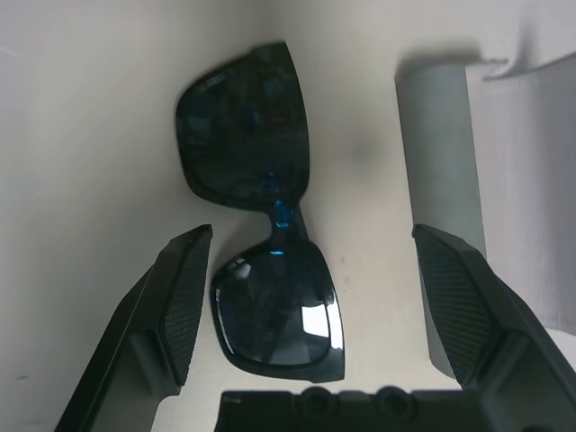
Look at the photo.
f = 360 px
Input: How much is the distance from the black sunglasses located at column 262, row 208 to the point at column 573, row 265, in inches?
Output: 7.1 inches
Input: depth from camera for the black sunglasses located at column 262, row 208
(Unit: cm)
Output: 15.6 centimetres
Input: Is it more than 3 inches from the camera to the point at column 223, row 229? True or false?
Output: true
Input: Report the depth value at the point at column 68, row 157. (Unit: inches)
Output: 5.7 inches
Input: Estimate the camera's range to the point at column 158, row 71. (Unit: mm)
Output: 153 millimetres
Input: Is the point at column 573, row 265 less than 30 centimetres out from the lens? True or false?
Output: true
